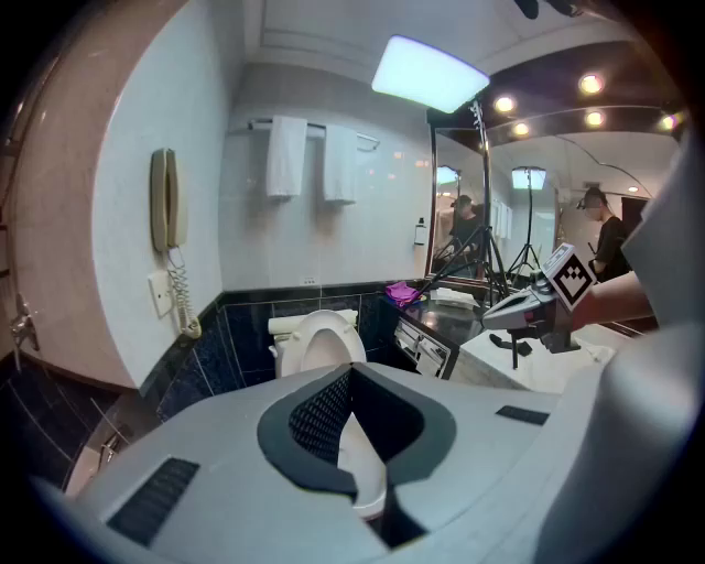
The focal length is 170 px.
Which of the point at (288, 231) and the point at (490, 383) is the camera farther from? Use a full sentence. When the point at (288, 231) and the point at (490, 383) are compared by camera distance, the farther is the point at (288, 231).
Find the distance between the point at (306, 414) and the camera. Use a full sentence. The z-distance from the camera to the point at (306, 414) is 6.3 centimeters.
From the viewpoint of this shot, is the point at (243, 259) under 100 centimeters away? yes
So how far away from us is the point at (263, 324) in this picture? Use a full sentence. The camera is separated from the point at (263, 324) by 74.8 centimeters.
